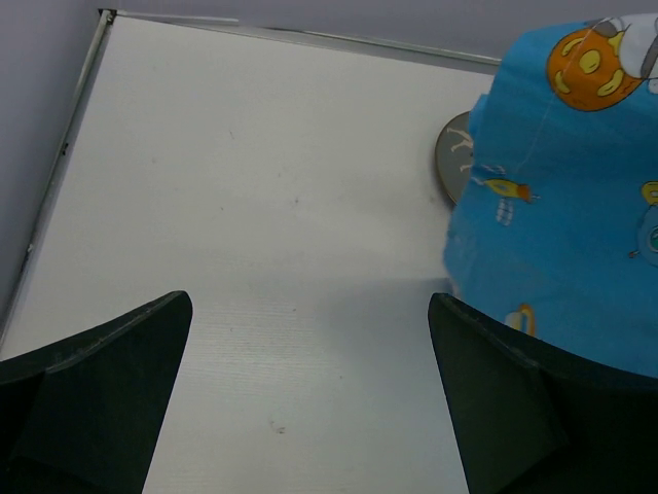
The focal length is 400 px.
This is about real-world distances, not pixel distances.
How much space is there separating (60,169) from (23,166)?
1.83 inches

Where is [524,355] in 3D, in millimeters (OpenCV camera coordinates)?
(42, 22, 85)

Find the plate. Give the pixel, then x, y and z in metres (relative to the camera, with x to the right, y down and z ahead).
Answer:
[452, 159], at (0.185, -0.137, 0.581)

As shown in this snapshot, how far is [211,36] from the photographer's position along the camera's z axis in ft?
2.013

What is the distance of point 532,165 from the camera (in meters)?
0.259

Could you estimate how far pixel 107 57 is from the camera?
56.9 centimetres

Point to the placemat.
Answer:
(565, 206)

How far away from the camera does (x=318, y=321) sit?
18.42 inches

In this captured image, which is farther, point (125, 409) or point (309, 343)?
point (309, 343)

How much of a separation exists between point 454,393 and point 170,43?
2.147 ft

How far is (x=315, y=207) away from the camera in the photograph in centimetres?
52.8

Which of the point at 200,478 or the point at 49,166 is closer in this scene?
the point at 200,478

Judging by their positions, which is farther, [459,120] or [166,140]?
[459,120]

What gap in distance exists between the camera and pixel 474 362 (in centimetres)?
10.5

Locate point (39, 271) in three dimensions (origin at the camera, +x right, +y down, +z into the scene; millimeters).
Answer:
(-317, 19, 441)

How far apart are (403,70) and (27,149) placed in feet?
1.787

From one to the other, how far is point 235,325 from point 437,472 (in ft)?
0.885

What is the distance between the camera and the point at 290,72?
0.612m

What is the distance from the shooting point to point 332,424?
423 millimetres
